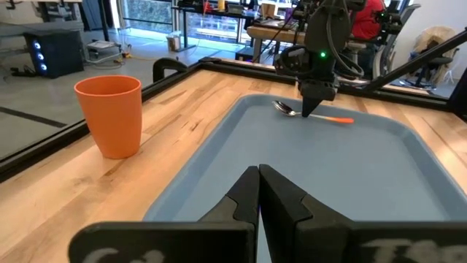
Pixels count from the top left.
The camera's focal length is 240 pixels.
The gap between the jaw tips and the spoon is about 44.1 cm.
